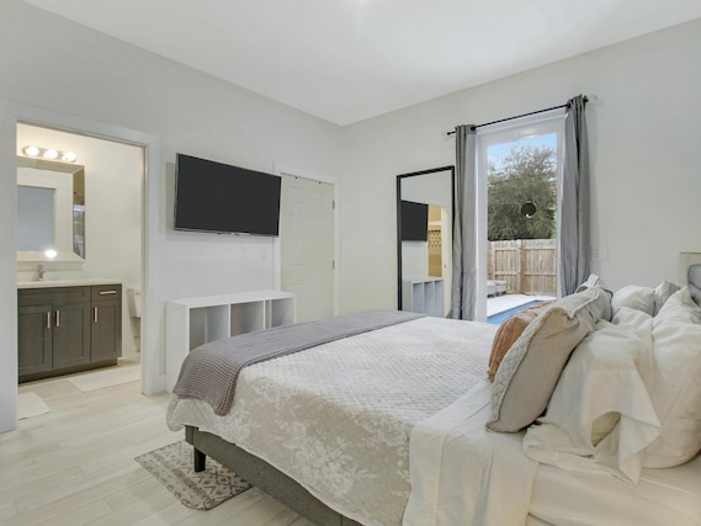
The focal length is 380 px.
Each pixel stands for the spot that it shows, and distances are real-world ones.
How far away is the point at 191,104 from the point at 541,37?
2.90 meters

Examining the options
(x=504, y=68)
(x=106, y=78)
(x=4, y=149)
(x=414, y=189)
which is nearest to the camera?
(x=4, y=149)

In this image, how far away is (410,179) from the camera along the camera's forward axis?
420 centimetres

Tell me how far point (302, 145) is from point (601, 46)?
9.43ft

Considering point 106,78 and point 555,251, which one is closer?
point 106,78

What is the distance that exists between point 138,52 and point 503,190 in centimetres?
340

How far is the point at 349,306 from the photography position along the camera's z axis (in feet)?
15.8

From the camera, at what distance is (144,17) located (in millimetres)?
2622

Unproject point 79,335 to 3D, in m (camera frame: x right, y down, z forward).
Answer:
(-2.60, 0.70, 3.57)

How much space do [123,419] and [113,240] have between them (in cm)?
242

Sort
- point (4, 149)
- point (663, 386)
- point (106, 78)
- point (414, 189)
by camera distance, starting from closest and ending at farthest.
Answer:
point (663, 386), point (4, 149), point (106, 78), point (414, 189)

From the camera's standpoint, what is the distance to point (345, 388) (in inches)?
55.5

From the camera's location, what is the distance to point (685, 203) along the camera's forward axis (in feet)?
8.90

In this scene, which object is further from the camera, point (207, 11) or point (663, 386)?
point (207, 11)

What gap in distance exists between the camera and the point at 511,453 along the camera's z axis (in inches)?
38.5

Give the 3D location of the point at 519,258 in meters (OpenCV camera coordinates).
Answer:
(1.63, -0.05, 3.69)

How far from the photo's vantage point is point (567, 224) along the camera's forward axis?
10.2 feet

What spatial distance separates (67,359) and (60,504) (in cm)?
224

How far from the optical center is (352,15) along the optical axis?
2.62 meters

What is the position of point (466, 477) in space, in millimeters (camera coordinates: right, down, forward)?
(307, 569, 1012)

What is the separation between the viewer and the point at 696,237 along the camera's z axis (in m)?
2.67

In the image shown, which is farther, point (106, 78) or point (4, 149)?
point (106, 78)

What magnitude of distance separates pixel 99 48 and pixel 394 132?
9.32 feet
